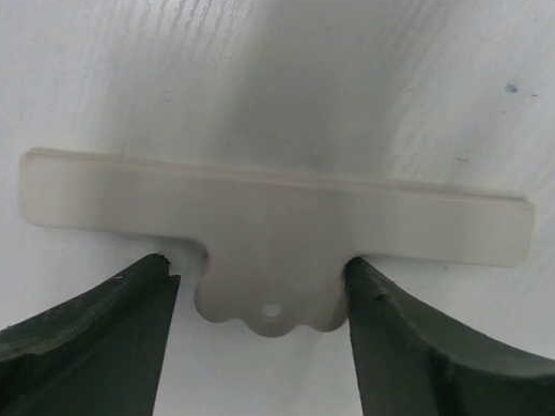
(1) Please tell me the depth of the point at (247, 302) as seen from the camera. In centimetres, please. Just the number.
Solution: 14.5
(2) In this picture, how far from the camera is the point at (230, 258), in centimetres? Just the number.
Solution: 14.3
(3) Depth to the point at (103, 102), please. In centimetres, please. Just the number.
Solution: 12.6
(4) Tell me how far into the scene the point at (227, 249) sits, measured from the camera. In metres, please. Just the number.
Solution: 0.142
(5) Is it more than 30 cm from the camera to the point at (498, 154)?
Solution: No
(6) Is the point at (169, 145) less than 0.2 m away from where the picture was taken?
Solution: Yes
